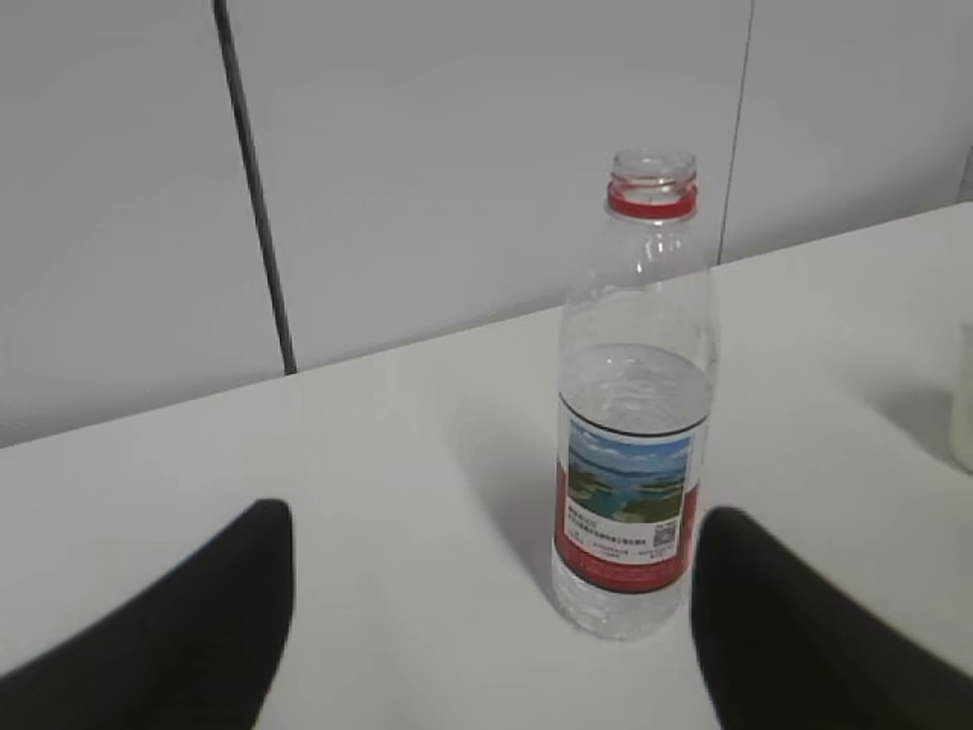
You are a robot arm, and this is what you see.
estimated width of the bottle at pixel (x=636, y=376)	5.8 centimetres.
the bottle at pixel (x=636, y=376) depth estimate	27.7 centimetres.
